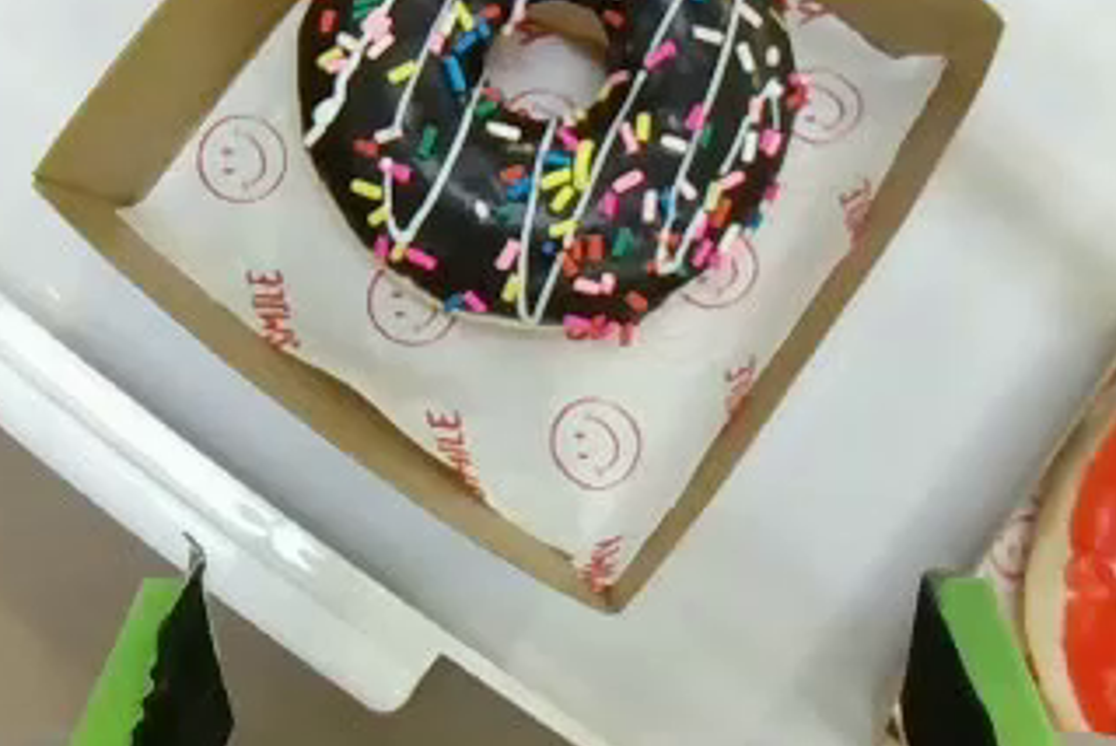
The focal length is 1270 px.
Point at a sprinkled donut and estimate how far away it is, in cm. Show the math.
Pixel: (523, 218)
Edge pixels: (302, 30), (788, 132)
Size in the image = √((788 - 302)² + (132 - 30)²) = 497 px
Actual size ≈ 9.0 cm
Distance = focal length · actual size / size in the image = 1270 · 9.0 / 497 = 23.0 cm
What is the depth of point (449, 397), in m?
0.24
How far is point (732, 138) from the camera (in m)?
0.22
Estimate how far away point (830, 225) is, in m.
0.26
